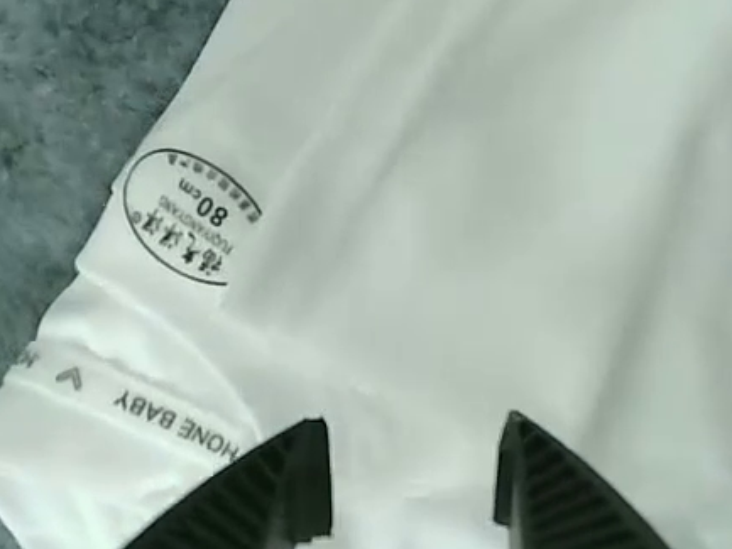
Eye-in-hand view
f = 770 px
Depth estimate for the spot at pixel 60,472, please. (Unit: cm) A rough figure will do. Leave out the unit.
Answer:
18
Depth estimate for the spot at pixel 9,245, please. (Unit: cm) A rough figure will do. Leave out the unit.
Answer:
18
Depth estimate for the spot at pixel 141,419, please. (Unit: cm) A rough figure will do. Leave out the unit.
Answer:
18
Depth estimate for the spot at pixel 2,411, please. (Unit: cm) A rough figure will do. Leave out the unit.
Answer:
18
